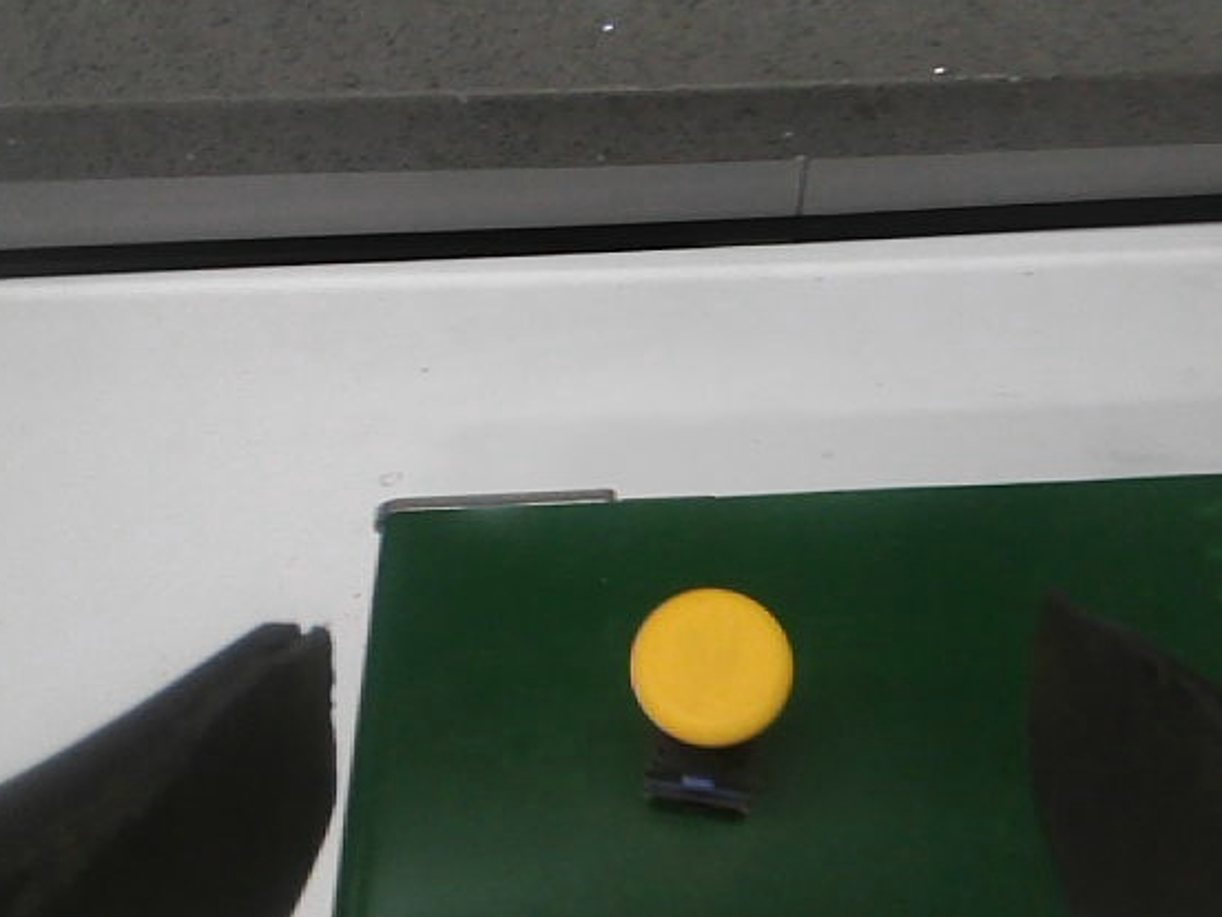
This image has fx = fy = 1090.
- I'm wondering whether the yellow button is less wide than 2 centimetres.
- No
